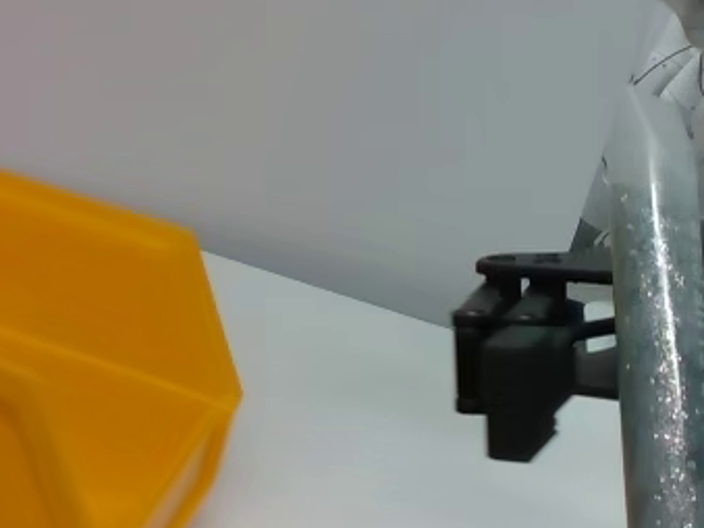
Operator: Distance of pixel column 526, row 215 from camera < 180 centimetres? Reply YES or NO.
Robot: YES.
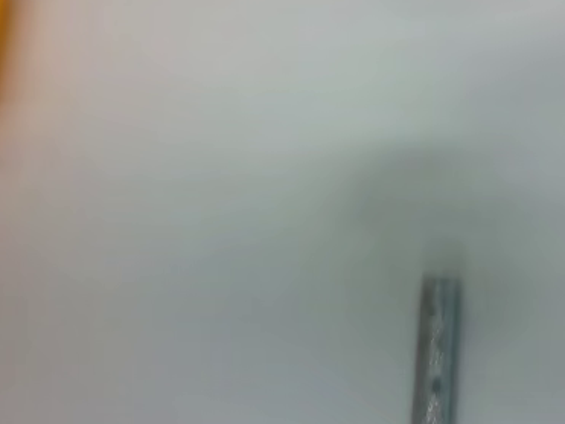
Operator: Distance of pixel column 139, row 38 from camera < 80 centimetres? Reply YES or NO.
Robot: YES.
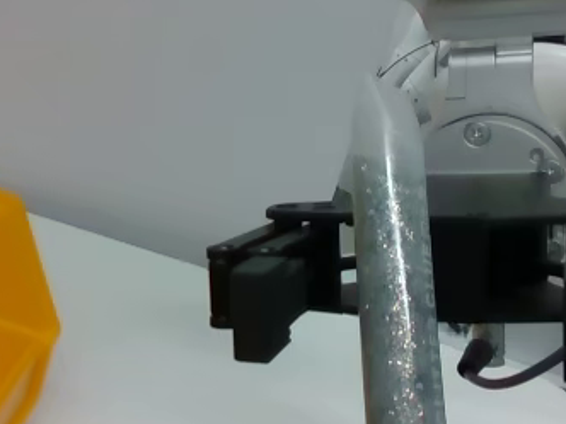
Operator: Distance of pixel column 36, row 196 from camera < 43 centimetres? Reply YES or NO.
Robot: NO.
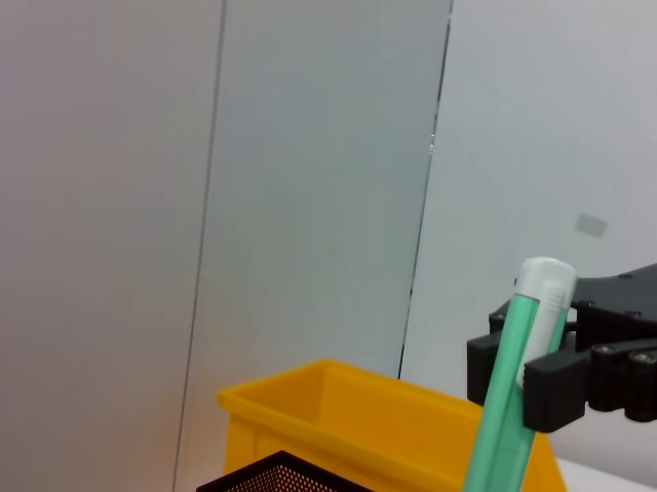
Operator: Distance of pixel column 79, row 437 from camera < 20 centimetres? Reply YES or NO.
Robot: NO.
